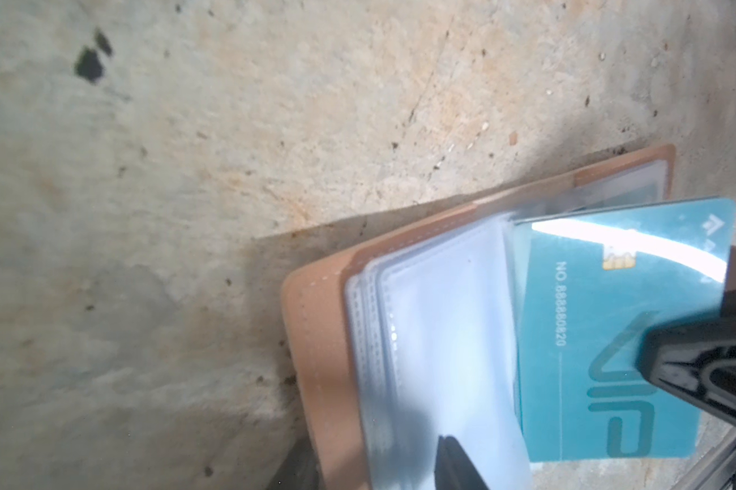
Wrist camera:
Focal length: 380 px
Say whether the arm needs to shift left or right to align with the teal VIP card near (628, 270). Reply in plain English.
For the teal VIP card near (628, 270), it's right.
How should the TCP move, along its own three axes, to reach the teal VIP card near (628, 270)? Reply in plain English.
Shift 7.5 cm right, 3.0 cm up and 3.3 cm forward.
